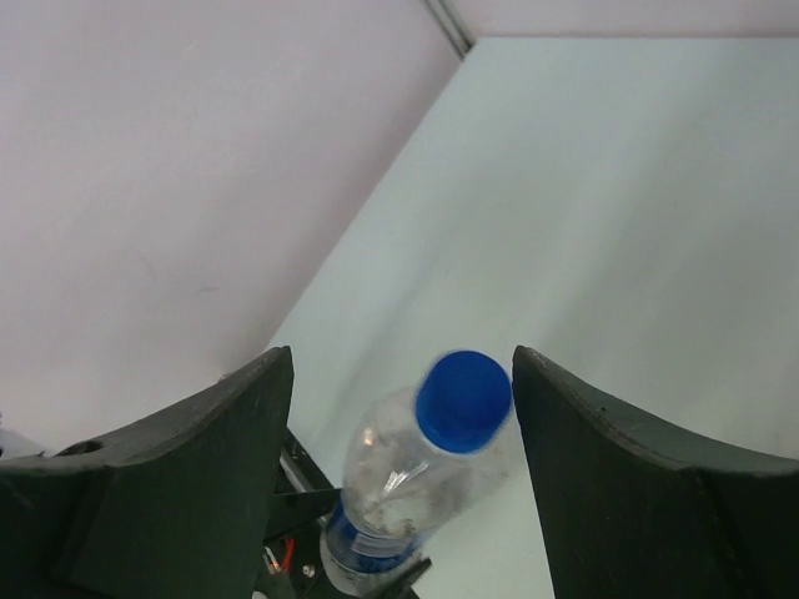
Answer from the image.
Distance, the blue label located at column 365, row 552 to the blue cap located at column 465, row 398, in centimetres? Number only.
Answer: 14.4
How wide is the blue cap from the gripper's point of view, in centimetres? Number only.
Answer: 2.7
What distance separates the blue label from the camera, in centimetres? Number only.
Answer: 25.0
